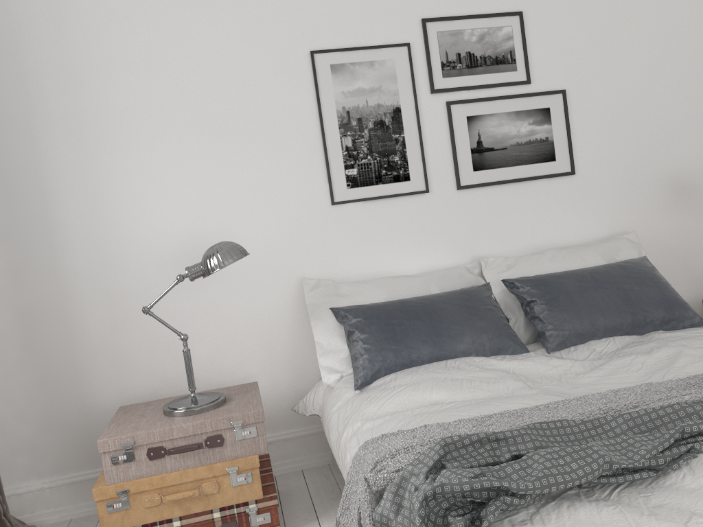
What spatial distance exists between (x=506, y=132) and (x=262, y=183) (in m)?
1.39

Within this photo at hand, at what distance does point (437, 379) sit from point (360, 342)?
40cm

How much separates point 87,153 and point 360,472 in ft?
6.87

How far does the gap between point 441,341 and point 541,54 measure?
1.84 m

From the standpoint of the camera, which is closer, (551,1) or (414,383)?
(414,383)

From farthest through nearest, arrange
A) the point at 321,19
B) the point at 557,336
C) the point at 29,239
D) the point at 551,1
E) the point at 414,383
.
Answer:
the point at 551,1 > the point at 321,19 > the point at 29,239 > the point at 557,336 > the point at 414,383

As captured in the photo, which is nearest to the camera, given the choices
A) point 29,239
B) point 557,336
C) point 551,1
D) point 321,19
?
point 557,336

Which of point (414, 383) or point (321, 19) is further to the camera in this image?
point (321, 19)

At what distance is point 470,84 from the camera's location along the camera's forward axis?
336 cm

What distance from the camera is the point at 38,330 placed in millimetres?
2971

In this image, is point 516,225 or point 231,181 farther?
point 516,225

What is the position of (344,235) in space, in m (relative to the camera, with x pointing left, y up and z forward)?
(0.03, 0.15, 3.26)

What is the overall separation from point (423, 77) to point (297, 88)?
2.27 ft

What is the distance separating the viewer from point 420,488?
5.08 ft

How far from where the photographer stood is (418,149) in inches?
130

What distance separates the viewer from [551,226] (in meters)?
3.49

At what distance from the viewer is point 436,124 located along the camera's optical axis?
3337mm

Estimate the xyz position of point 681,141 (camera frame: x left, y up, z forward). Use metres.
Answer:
(-1.97, 0.73, 3.64)

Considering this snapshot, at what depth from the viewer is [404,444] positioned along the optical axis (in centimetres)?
181

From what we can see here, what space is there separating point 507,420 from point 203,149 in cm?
202

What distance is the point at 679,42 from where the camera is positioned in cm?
362

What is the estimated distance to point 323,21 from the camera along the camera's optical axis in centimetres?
320

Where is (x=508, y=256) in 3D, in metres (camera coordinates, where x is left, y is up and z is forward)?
(-0.89, 0.04, 3.45)
